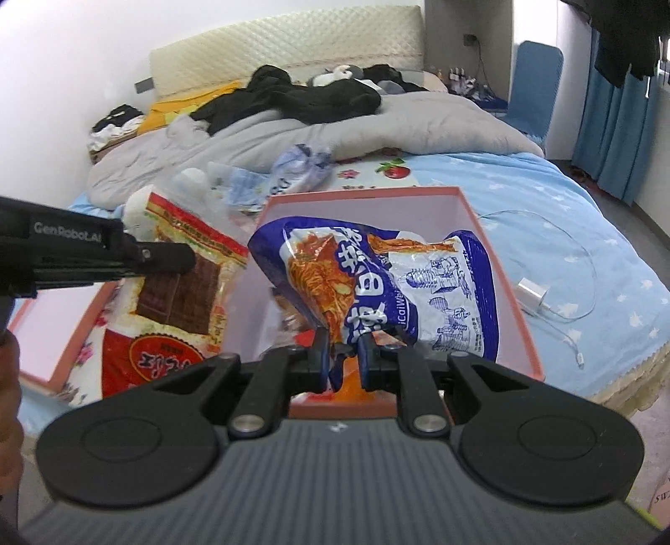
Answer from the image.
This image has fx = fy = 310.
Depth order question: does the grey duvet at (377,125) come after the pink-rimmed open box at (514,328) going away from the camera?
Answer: Yep
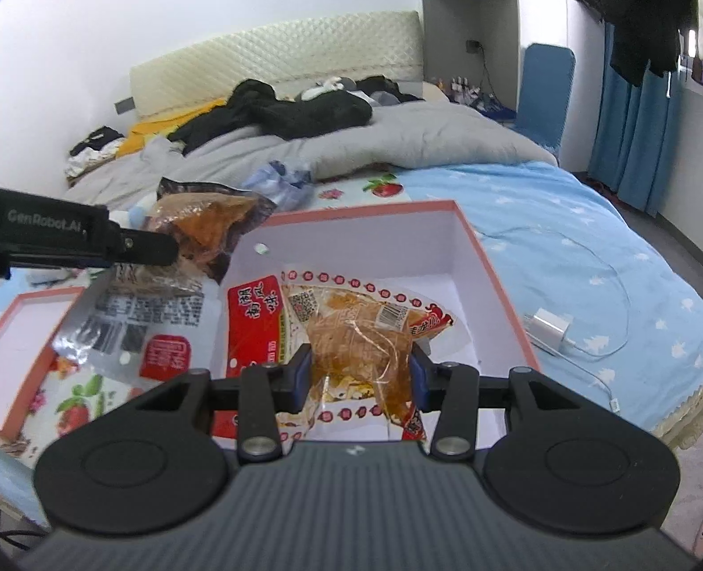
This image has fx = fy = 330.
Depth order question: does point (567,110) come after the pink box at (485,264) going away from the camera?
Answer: Yep
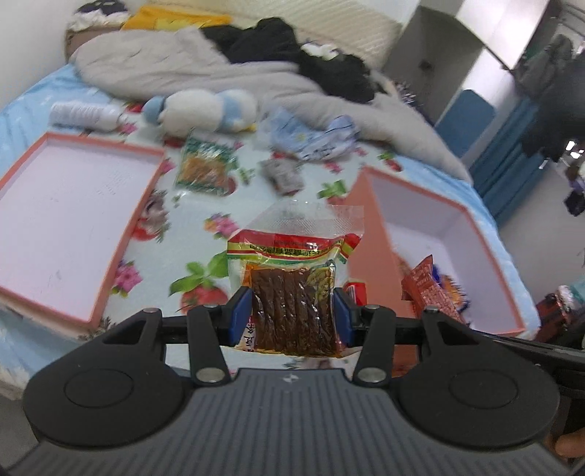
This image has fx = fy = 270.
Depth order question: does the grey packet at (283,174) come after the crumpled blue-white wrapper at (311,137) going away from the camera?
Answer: Nope
